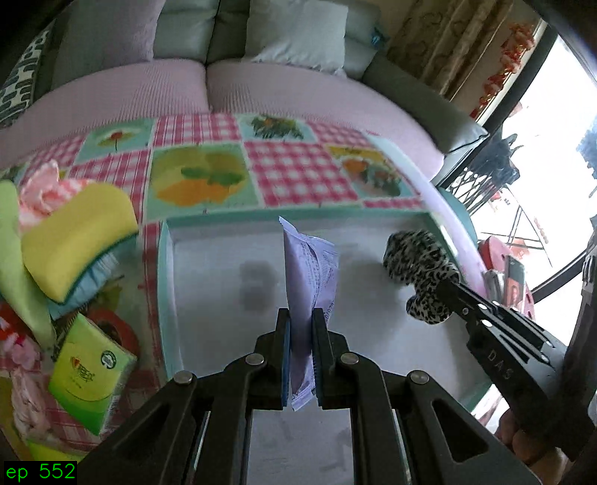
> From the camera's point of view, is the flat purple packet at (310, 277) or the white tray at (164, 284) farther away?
The white tray.
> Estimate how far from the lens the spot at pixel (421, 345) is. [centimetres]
Maybe 19.1 cm.
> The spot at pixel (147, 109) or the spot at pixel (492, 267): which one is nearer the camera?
The spot at pixel (147, 109) is nearer.
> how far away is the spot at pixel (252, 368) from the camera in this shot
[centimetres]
About 6.8 cm.
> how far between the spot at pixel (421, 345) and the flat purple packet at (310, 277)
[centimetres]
Looks like 16.1 cm.
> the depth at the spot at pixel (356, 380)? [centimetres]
About 6.3 cm from the camera.
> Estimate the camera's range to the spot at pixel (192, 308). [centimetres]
It's roughly 15.3 cm from the lens.
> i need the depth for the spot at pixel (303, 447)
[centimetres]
Close to 12.3 cm.
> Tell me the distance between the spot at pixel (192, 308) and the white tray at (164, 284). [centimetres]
I'd say 3.0 cm.
